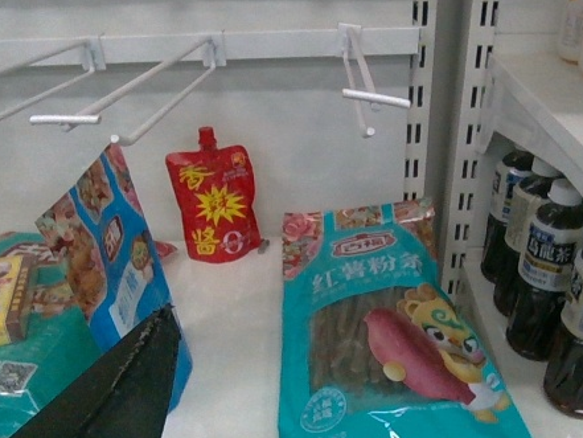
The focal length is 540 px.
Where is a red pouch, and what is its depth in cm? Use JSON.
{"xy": [210, 177], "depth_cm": 62.8}
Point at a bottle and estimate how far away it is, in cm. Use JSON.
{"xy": [558, 228], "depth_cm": 51.7}
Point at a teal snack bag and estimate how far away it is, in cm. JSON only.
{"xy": [393, 389], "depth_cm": 43.9}
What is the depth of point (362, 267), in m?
0.59
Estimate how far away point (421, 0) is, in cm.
60.2
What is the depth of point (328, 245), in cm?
65.5
